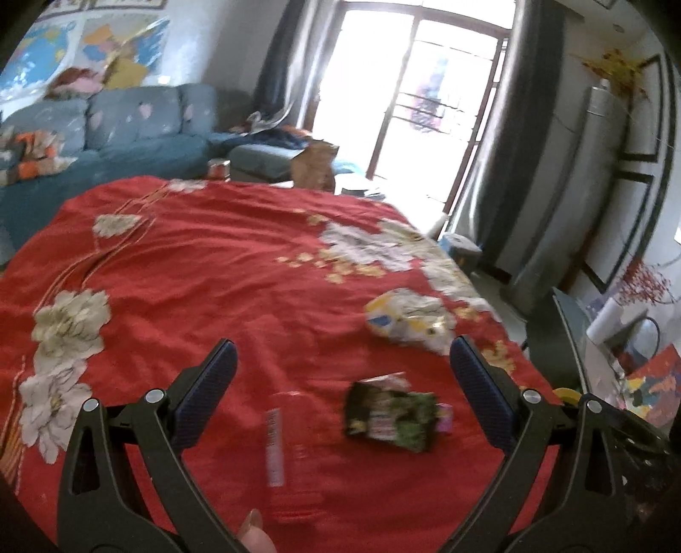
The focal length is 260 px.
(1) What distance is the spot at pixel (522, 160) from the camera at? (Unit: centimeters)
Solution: ~143.0 cm
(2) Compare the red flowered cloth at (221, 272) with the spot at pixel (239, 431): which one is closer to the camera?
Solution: the spot at pixel (239, 431)
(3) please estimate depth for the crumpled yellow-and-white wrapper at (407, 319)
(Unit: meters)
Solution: ~0.276 m
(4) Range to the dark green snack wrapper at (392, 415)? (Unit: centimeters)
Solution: ~18.2 cm
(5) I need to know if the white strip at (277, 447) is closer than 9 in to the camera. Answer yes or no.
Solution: yes
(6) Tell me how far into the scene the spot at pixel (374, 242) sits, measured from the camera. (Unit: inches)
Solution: ~19.0 in
